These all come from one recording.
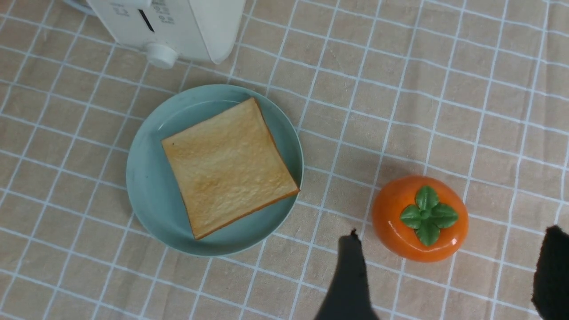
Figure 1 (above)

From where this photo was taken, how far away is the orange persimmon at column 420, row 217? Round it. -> 15 inches
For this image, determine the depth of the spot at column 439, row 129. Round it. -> 17 inches
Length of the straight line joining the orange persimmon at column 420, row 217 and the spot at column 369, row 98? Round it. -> 6 inches
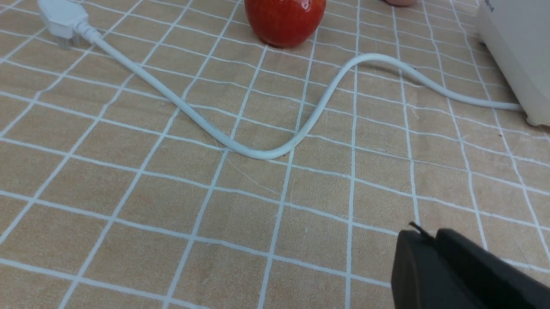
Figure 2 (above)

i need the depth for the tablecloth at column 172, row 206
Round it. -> 9 inches
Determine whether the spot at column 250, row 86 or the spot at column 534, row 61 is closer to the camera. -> the spot at column 250, row 86
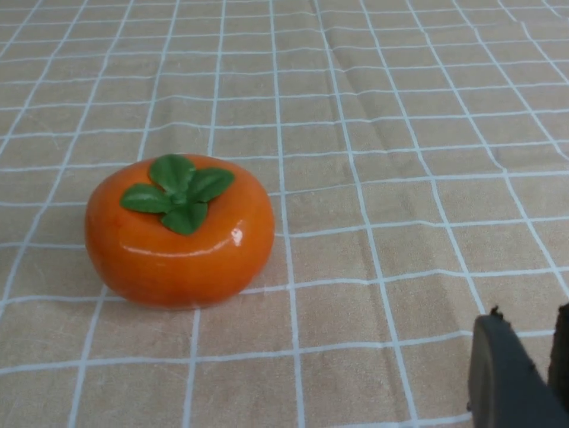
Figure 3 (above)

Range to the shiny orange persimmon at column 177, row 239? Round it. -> 9 inches
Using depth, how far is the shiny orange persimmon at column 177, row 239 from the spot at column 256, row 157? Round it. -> 6 inches
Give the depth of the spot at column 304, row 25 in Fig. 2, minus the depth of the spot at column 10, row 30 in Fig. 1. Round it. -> -5 inches
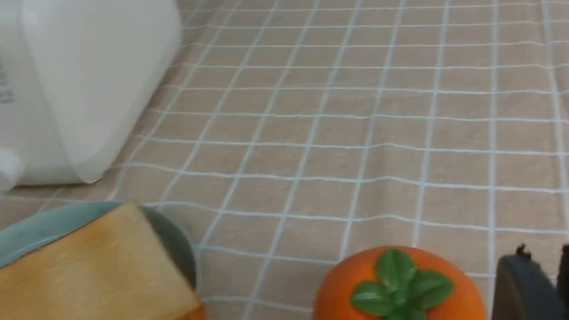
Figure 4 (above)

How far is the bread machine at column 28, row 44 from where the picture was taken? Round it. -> 16 inches
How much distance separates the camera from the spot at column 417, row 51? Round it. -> 23 inches
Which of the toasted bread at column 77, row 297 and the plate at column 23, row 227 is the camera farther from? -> the plate
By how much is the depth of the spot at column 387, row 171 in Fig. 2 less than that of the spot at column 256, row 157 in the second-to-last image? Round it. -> 3 inches
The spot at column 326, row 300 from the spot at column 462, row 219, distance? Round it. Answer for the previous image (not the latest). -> 4 inches
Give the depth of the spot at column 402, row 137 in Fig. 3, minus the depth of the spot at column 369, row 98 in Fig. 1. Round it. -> -3 inches
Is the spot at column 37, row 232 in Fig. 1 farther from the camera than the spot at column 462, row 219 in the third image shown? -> yes
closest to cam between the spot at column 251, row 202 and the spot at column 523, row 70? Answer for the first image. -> the spot at column 251, row 202
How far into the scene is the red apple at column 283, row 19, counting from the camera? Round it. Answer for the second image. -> 14 inches
